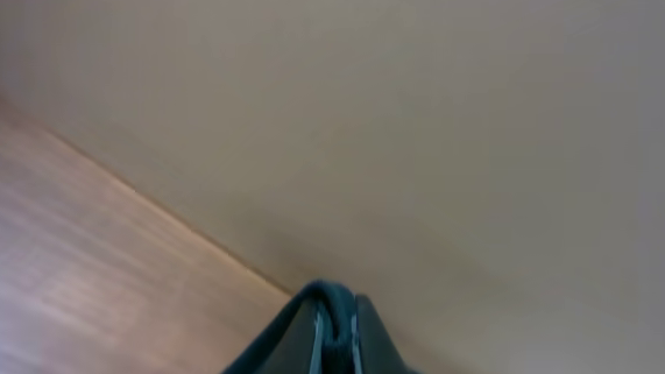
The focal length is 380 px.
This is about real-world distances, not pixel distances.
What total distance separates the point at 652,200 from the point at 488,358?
0.370 meters

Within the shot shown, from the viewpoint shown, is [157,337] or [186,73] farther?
[157,337]

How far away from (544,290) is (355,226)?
0.849 feet

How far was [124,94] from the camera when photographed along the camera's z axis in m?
0.456

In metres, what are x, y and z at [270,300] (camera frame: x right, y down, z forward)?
(-0.097, 0.179, 0.604)

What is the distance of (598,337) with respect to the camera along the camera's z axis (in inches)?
20.27

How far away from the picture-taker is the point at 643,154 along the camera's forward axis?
33.6 centimetres

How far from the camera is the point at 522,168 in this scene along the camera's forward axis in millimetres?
379

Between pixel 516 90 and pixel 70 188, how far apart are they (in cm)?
55.3

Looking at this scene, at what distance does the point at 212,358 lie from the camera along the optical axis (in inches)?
19.63

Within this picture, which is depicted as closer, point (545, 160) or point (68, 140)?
point (545, 160)

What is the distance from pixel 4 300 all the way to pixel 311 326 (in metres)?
0.479

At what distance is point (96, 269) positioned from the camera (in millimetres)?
474

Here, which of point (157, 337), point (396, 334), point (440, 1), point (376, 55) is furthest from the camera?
point (396, 334)

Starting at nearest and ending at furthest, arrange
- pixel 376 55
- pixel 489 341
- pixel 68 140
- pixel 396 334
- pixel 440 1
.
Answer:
1. pixel 440 1
2. pixel 376 55
3. pixel 68 140
4. pixel 489 341
5. pixel 396 334

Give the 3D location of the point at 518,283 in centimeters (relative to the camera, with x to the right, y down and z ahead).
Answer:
(24.3, 12.6, 48.9)

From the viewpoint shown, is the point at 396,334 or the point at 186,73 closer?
the point at 186,73

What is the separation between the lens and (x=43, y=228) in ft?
1.519

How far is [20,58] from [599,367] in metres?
0.891

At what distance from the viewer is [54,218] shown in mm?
477

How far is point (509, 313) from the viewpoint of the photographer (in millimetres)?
532

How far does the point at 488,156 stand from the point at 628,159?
4.85 inches

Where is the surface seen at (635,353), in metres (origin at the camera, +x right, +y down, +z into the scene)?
(0.421, 0.232, 0.516)
